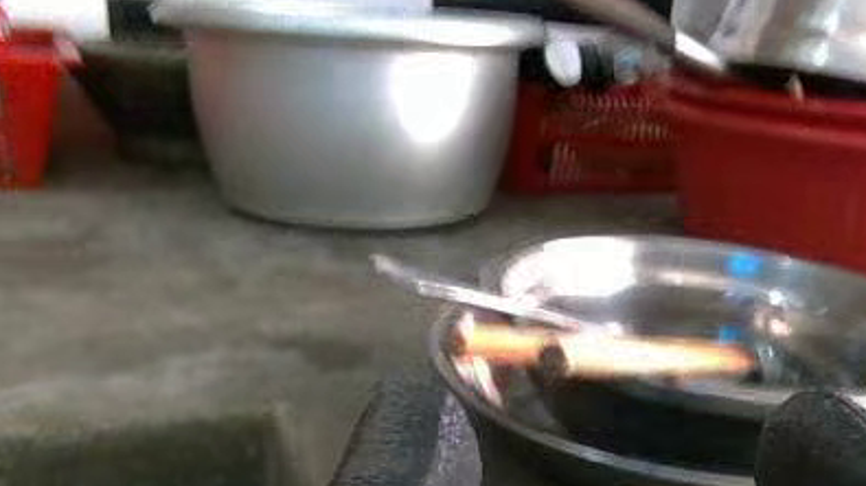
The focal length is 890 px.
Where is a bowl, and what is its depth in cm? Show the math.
Pixel: (347, 121)
Endpoints: (194, 106), (509, 127)
Span in the image = √((509 − 194)² + (127 − 106)²) = 316 px
True span ≈ 19.2 cm
Distance from the camera = focal length × true span / span in the image = 890 × 19.2 / 316 = 54.1 cm
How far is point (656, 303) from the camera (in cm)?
36.2
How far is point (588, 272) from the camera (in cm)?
36.0
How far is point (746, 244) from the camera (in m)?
0.535
